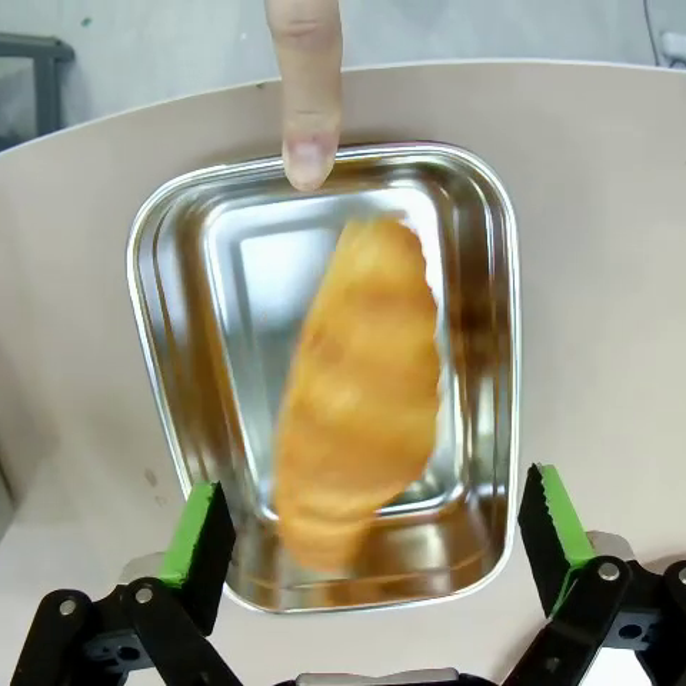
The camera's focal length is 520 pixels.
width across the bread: 53 millimeters.
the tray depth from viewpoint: 167 millimeters.
